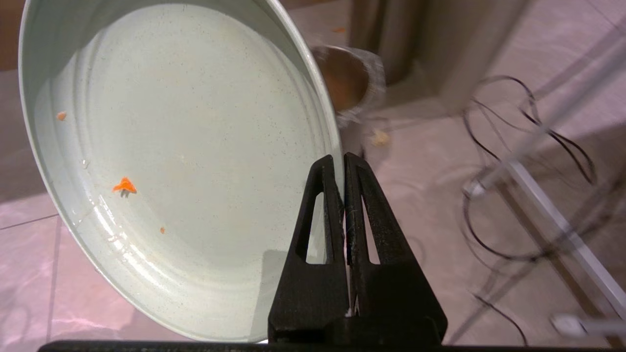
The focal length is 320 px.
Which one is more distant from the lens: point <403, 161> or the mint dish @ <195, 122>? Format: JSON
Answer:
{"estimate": "point <403, 161>"}
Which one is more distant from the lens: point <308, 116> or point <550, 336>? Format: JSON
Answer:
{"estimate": "point <550, 336>"}
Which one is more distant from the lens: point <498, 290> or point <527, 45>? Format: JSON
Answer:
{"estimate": "point <527, 45>"}
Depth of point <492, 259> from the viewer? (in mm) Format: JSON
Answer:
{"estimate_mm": 759}
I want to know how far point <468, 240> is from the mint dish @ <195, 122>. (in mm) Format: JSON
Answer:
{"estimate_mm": 784}
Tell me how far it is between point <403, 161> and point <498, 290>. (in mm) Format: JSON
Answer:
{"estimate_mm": 390}
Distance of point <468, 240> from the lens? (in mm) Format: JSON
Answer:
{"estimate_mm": 781}
